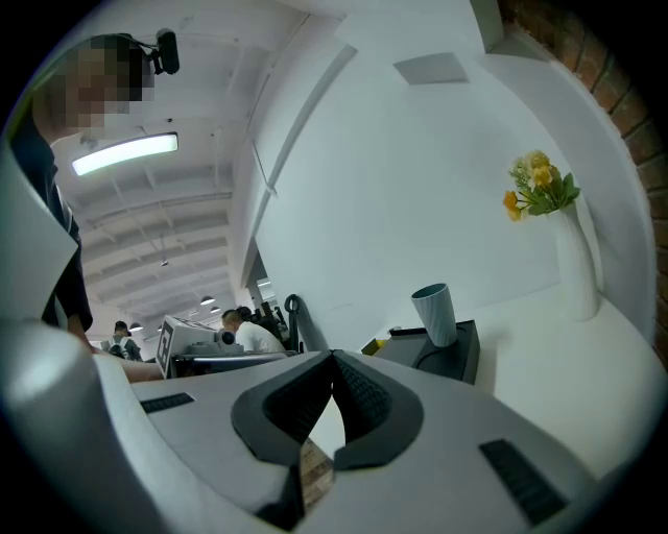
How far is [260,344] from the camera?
3.442ft

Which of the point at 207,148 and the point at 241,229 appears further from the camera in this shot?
the point at 241,229

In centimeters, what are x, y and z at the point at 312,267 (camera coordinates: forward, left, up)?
(116.3, 16.3, 0.7)

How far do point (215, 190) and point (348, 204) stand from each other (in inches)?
107.99

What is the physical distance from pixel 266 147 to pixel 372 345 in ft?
5.576

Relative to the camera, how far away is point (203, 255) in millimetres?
3962

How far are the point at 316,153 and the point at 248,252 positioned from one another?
7.102ft

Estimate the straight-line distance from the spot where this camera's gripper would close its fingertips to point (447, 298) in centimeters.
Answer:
27.4

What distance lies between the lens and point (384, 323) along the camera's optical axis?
31.21 inches

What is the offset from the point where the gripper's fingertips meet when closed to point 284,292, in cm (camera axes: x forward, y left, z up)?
(163.1, 56.2, -22.2)

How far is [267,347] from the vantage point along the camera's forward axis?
3.485 feet

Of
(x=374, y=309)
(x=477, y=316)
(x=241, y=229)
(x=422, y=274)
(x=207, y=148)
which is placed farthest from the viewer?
(x=241, y=229)

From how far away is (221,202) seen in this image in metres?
2.777

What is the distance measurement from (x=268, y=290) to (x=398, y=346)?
403.2cm

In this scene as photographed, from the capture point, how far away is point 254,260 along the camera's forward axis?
9.248 ft

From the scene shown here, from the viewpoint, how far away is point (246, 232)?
214.2cm

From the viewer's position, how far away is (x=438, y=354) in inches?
10.16

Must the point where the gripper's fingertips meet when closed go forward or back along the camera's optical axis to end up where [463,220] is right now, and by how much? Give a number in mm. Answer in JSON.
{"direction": "forward", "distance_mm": 320}

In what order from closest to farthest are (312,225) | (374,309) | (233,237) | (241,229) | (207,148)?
(374,309)
(312,225)
(207,148)
(241,229)
(233,237)

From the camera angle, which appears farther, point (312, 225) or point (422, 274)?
point (312, 225)

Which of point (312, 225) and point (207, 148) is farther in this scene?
point (207, 148)

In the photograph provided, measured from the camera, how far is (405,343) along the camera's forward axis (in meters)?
0.372

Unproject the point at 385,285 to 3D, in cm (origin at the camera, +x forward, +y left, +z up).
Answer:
(73.4, -24.5, -8.1)

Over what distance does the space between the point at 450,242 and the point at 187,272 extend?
19.853 feet

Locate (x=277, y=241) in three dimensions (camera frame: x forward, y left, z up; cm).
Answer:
(155.1, 58.8, 27.7)

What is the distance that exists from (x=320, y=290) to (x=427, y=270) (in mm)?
768

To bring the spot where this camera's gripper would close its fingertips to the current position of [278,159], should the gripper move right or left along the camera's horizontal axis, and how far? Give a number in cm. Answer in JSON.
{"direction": "left", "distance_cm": 44.0}
